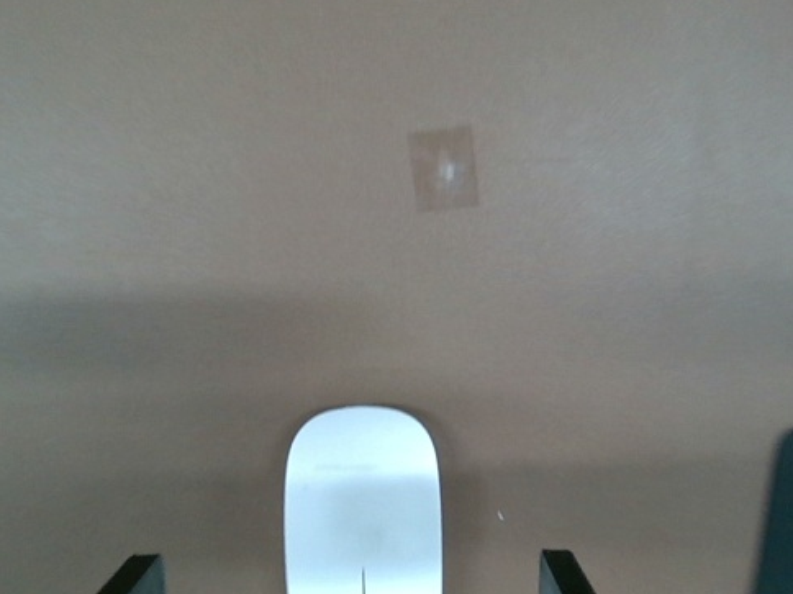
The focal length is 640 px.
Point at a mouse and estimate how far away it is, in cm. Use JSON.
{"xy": [362, 545], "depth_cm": 23.5}
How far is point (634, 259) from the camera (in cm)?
24.1
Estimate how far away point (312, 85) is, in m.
0.235
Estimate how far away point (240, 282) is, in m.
0.242
